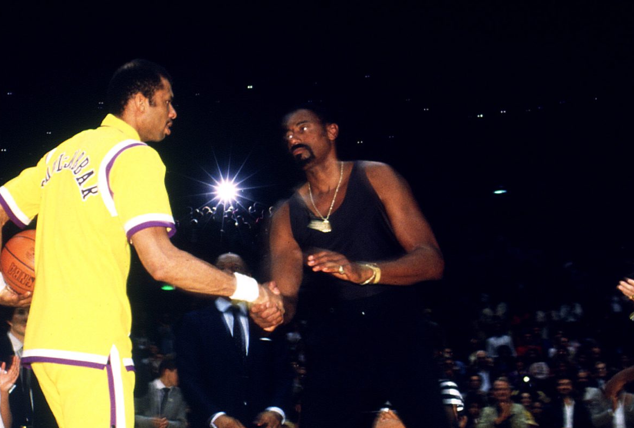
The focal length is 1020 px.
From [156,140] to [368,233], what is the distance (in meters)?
0.85

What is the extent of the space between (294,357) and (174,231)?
496 inches

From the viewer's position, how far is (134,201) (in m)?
2.93

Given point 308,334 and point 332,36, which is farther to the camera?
point 332,36

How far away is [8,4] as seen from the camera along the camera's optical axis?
11700mm

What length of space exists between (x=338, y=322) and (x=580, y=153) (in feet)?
49.0

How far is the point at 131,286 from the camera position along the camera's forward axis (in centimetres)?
2114

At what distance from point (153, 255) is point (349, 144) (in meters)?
14.3

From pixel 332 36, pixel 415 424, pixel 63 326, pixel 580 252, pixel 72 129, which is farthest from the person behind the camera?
pixel 580 252

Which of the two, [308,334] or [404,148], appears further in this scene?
[404,148]

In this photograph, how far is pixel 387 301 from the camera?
3522 millimetres

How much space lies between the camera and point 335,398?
343 cm

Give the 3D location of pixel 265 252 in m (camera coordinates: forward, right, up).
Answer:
(3.90, -0.20, -0.15)

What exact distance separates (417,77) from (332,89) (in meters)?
1.22

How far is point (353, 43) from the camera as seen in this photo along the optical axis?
535 inches

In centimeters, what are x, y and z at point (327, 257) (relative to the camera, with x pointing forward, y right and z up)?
(333, 3, -14)

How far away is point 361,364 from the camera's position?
3458 millimetres

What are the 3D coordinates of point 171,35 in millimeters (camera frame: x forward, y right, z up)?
(13336, -1896, 2311)

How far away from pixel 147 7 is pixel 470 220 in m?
9.39

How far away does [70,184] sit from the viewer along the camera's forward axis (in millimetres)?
3012

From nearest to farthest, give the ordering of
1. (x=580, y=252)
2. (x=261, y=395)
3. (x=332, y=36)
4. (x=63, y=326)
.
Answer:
(x=63, y=326) → (x=261, y=395) → (x=332, y=36) → (x=580, y=252)

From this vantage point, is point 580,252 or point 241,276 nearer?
point 241,276

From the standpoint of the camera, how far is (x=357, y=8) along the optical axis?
40.5 feet
